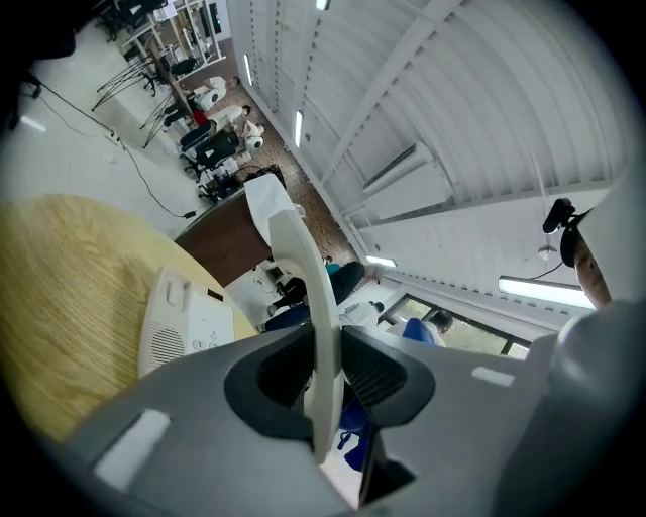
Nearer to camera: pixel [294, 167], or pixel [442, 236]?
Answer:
Pixel [442, 236].
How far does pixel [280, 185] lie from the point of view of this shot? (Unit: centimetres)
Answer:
75 cm.
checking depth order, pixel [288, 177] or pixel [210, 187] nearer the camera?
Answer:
Pixel [210, 187].
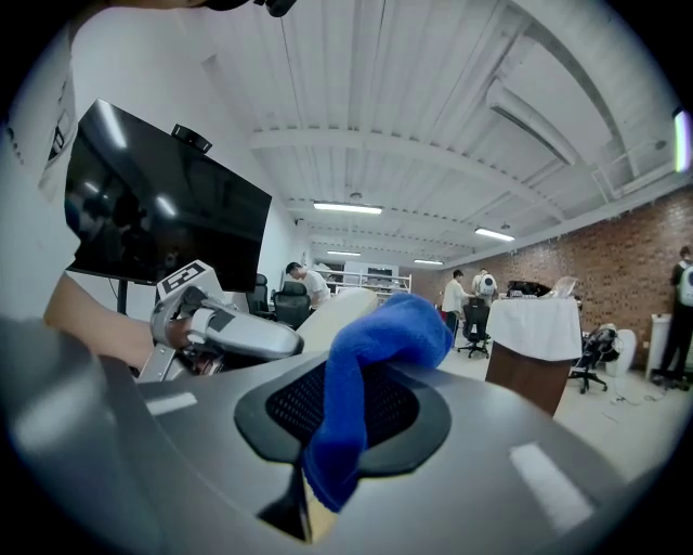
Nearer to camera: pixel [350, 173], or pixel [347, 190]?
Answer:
Pixel [350, 173].
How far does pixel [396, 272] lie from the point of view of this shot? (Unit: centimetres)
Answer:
462 cm.
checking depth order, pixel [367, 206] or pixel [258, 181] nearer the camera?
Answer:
Pixel [258, 181].
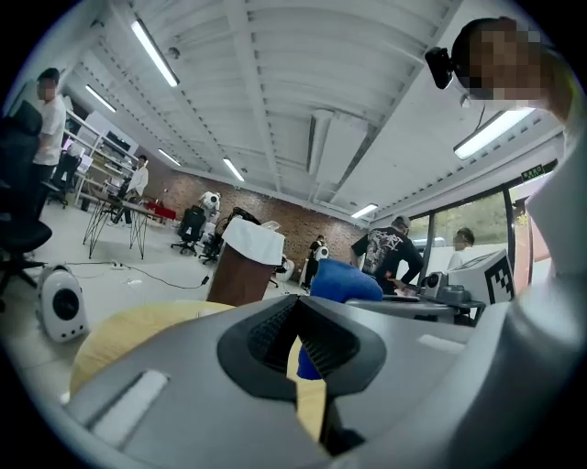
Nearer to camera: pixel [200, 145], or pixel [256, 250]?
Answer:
Pixel [256, 250].
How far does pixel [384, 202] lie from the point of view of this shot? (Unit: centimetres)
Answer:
336 cm.
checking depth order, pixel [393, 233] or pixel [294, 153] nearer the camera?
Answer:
Pixel [393, 233].
